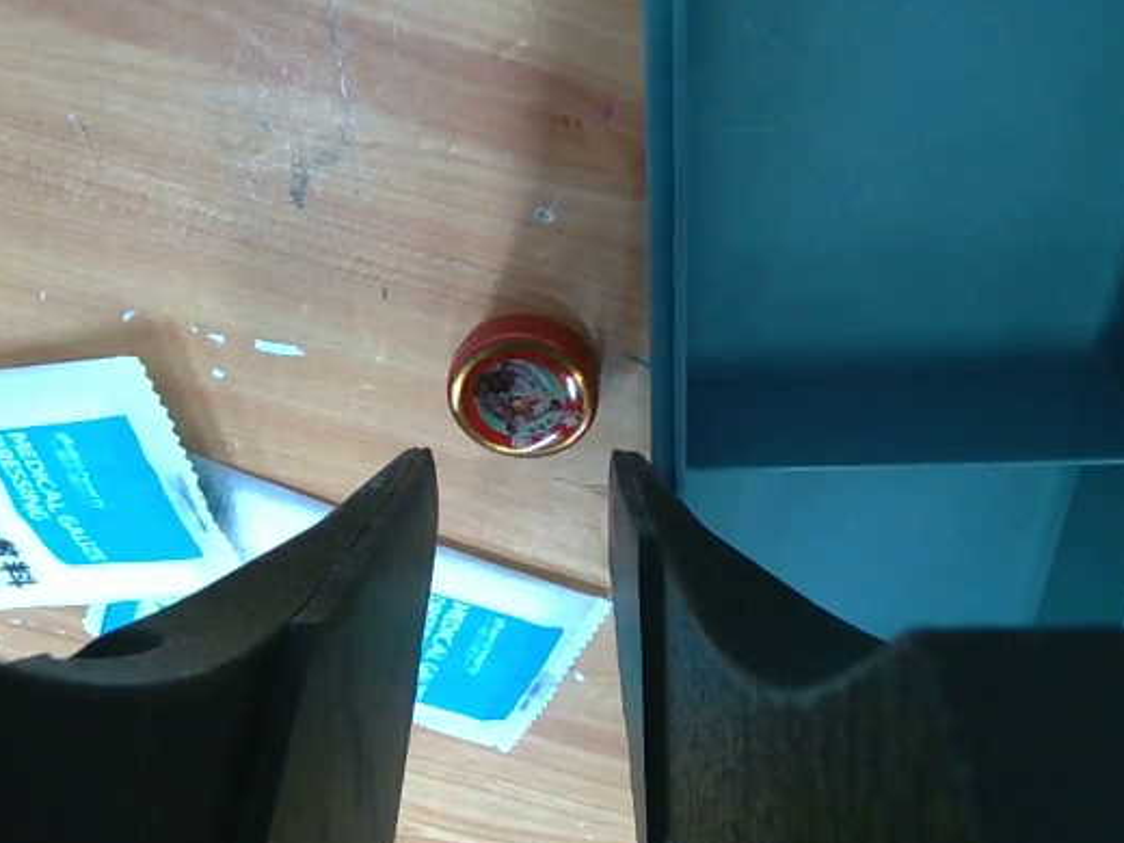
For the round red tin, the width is 26 millimetres.
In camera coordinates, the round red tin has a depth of 156 millimetres.
